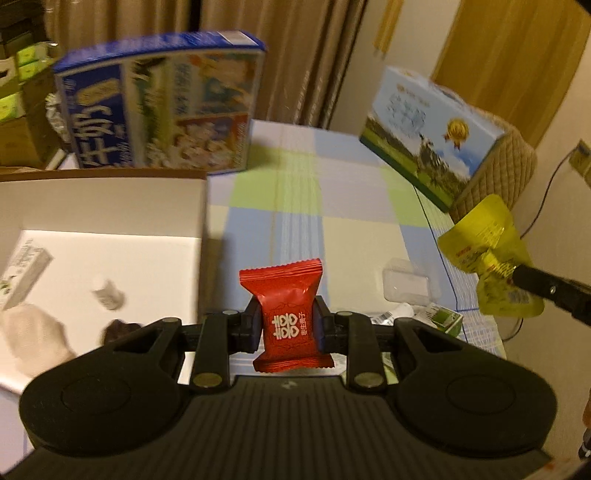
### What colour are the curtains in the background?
Brownish gold

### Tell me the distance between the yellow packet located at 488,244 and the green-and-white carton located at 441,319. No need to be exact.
158 millimeters

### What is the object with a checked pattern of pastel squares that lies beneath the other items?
It is a tablecloth covering the table.

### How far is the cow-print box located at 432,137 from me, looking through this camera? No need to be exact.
469 millimeters

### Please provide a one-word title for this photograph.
Gripper

